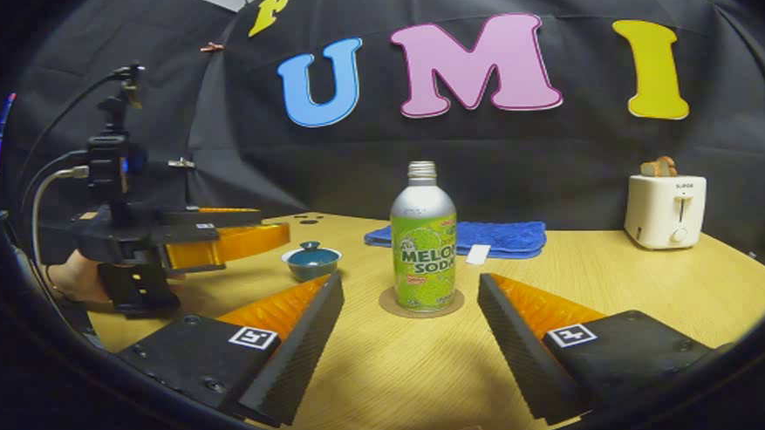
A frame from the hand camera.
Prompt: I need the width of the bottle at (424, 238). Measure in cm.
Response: 6.2 cm.

